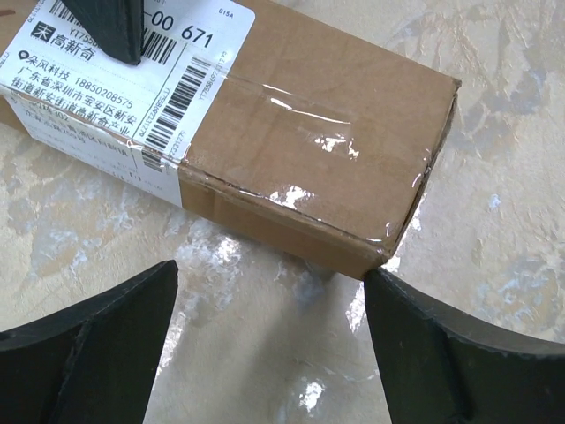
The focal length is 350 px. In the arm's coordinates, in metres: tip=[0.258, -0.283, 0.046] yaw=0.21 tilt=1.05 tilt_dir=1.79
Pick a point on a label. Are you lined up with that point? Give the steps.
Label: at (154, 102)
Going straight down, the gripper lands at: (272, 274)
Gap right in the image ≈ -0.040 m
Gap up in the image ≈ 0.057 m
Image right, in the arm's axes = (cos(yaw), sin(yaw)) = (cos(0.21), sin(0.21)) = (0.978, 0.208)
Image up, in the arm's axes = (-sin(yaw), cos(yaw)) = (-0.208, 0.978)
Move = gap right × image right + gap up × image up = -0.040 × (0.978, 0.208) + 0.057 × (-0.208, 0.978) = (-0.051, 0.047) m
Goal = tip + move = (0.258, -0.283) + (-0.051, 0.047) = (0.207, -0.236) m
Length of the move = √((-0.051)² + 0.047²) = 0.069 m
Lined up (within 0.02 m)? 0.069 ≥ 0.02, so no
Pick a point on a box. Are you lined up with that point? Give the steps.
Box: at (306, 139)
Going straight down, the gripper lands at: (272, 274)
Gap right in the image ≈ 0.014 m
Gap up in the image ≈ 0.044 m
Image right, in the arm's axes = (cos(yaw), sin(yaw)) = (cos(0.21), sin(0.21)) = (0.978, 0.208)
Image up, in the arm's axes = (-sin(yaw), cos(yaw)) = (-0.208, 0.978)
Move = gap right × image right + gap up × image up = 0.014 × (0.978, 0.208) + 0.044 × (-0.208, 0.978) = (0.005, 0.046) m
Goal = tip + move = (0.258, -0.283) + (0.005, 0.046) = (0.263, -0.237) m
Length of the move = √(0.005² + 0.046²) = 0.046 m
Lined up (within 0.02 m)? 0.046 ≥ 0.02, so no
